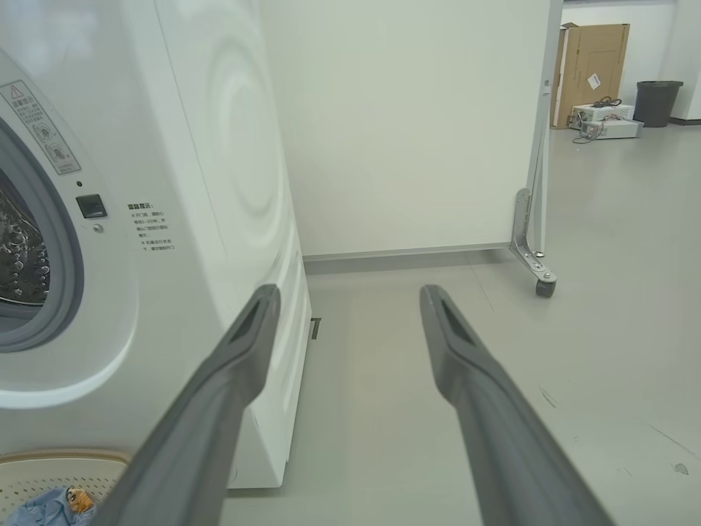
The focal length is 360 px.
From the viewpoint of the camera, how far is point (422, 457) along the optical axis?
590mm

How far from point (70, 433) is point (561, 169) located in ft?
8.062

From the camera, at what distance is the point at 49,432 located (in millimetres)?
459

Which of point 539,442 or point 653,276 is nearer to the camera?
point 539,442

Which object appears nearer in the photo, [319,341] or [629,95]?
[319,341]

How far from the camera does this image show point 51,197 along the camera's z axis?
0.331 meters

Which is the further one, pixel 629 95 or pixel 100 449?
pixel 629 95

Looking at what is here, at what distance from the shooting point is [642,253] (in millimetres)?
1127

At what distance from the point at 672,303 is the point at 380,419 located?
799 millimetres

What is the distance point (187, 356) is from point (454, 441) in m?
0.477

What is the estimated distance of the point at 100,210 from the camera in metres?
0.335

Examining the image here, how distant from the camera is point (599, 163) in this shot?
2.181m

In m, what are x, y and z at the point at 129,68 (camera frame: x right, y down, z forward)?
(-0.171, -0.151, 0.273)

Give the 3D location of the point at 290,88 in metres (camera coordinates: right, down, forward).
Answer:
(-0.153, -0.432, 0.903)

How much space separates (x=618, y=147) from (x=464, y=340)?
310.7 cm

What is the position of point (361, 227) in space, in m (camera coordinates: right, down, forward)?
(0.027, -0.106, 1.062)

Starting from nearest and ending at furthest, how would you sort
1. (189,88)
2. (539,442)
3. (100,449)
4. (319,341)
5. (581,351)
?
(539,442)
(189,88)
(100,449)
(581,351)
(319,341)

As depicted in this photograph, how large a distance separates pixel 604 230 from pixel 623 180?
2.485 feet

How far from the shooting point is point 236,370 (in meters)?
0.075

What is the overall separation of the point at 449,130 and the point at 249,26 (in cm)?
56.7

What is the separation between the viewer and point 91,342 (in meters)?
0.410

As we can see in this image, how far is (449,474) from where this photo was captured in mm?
557

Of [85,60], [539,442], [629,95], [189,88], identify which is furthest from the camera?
[629,95]
